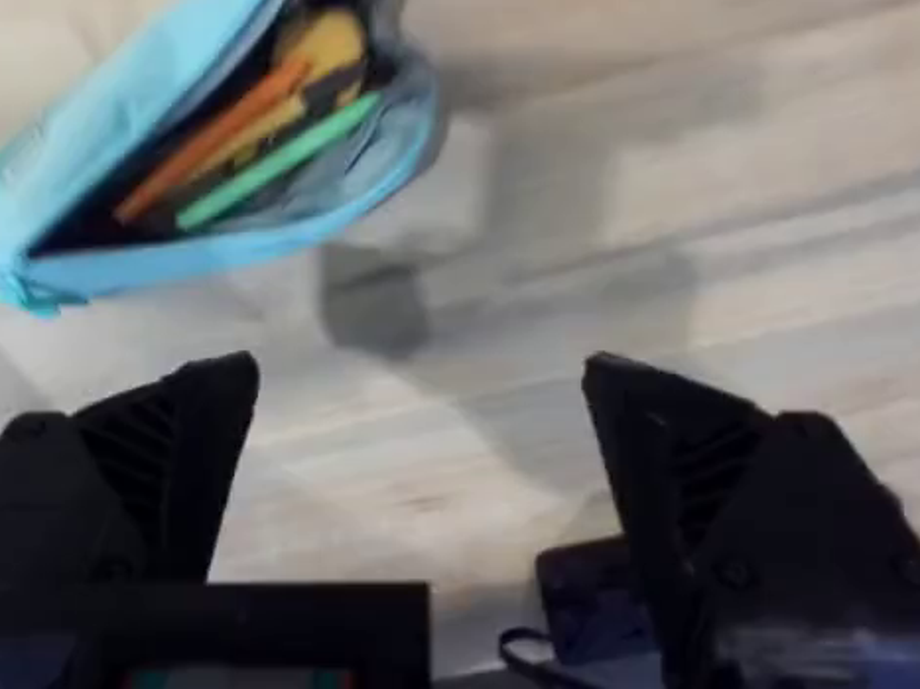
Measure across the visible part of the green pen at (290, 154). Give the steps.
True size ~ 11.2 cm
Endpoints: (177, 227), (381, 96)
Apparent size = sqrt((381 - 177)**2 + (227 - 96)**2) = 242 px
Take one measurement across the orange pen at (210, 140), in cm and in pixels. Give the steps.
True size ~ 11.3 cm
Endpoints: (117, 217), (307, 61)
Apparent size = sqrt((307 - 117)**2 + (217 - 61)**2) = 246 px
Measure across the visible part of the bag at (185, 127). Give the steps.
True size ~ 10.4 cm
Endpoints: (158, 18), (221, 270)
Apparent size = sqrt((221 - 158)**2 + (270 - 18)**2) = 260 px
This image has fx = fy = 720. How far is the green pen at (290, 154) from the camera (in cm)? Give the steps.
Depth = focal length * true size / apparent size = 720 * 11.2 / 242 = 33.3 cm
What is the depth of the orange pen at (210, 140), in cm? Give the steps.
Depth = focal length * true size / apparent size = 720 * 11.3 / 246 = 33.1 cm
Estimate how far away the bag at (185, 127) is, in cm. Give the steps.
Depth = focal length * true size / apparent size = 720 * 10.4 / 260 = 28.8 cm
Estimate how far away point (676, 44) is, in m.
0.350
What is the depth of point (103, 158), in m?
0.279
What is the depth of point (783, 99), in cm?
35.4
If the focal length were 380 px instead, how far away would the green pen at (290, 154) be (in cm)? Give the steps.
Depth = focal length * true size / apparent size = 380 * 11.2 / 242 = 17.6 cm
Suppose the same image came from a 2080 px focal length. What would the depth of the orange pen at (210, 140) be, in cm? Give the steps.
Depth = focal length * true size / apparent size = 2080 * 11.3 / 246 = 95.5 cm
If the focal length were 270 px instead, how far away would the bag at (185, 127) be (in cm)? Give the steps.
Depth = focal length * true size / apparent size = 270 * 10.4 / 260 = 10.8 cm
